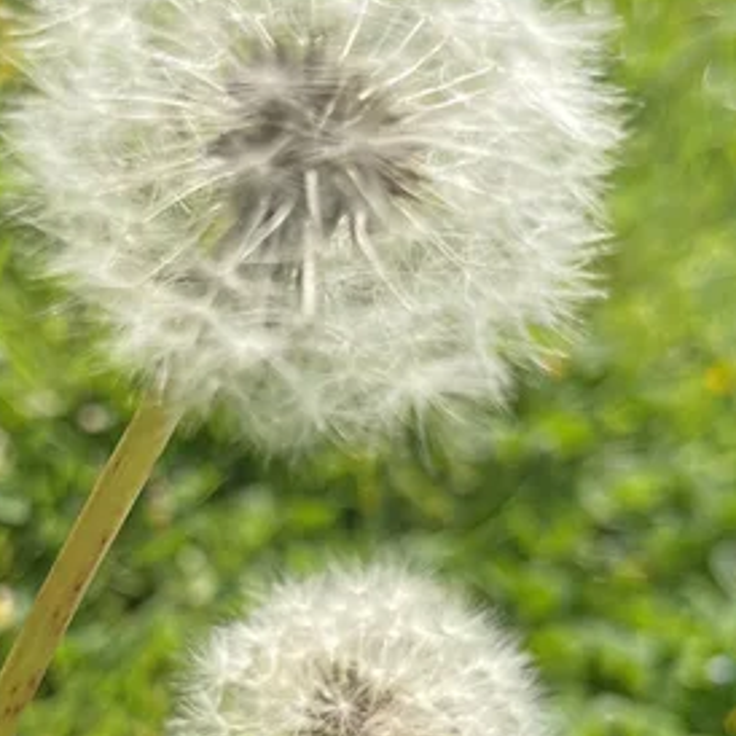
Input: How much is the distance from the spot at pixel (87, 81) to the dark center of seed head near (312, 146)? (Unit: centimeters) Just the number.
Output: 3
Input: Work out how far the spot at pixel (382, 63) is from the spot at pixel (353, 154). (Unit: centimeters) Just the number.
Output: 1
Input: Tell me the distance between the camera and the dark center of seed head near (312, 146). (Unit: centimeters) Just the number.
Output: 18
Input: How far into the scene is the spot at pixel (310, 208), counting from the camera? (Unit: centimeters) Just the number.
Output: 18
Input: What is the depth value of the spot at pixel (382, 63)? (Unit: centimeters) Just the number.
Output: 19
